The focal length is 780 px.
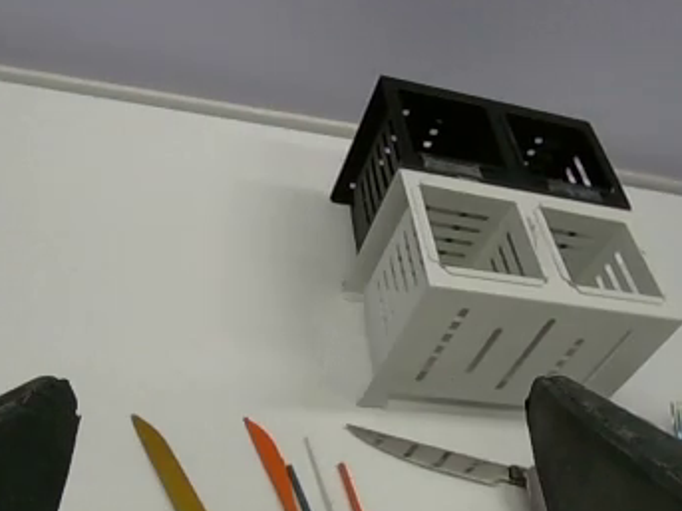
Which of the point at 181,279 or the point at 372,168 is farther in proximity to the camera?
the point at 372,168

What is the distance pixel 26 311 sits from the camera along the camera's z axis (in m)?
0.51

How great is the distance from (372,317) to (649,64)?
0.44 metres

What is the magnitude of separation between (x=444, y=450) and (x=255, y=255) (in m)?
0.21

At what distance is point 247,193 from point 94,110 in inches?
5.95

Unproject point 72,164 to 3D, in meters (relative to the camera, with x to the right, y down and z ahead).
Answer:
(-0.212, -0.072, 0.617)

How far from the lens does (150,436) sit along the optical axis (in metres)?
0.47

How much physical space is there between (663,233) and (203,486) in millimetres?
578

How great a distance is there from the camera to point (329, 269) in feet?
2.06

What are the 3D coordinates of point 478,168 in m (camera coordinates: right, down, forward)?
(0.096, -0.061, 0.555)

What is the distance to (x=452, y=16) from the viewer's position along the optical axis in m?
0.72

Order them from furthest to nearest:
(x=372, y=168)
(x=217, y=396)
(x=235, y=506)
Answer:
1. (x=372, y=168)
2. (x=217, y=396)
3. (x=235, y=506)

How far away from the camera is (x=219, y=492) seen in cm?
46.1

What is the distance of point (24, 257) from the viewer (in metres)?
0.54

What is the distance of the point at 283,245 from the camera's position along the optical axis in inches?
24.76

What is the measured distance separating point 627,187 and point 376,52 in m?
0.33

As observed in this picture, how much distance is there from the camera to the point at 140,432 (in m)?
0.47

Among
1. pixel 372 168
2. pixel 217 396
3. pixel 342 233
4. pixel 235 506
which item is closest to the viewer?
pixel 235 506

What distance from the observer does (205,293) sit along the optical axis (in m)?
0.57

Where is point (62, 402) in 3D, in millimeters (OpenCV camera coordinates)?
(-52, 27, 141)

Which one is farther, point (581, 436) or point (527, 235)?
point (527, 235)

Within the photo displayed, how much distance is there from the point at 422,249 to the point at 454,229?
0.09 metres

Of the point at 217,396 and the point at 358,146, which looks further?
the point at 358,146
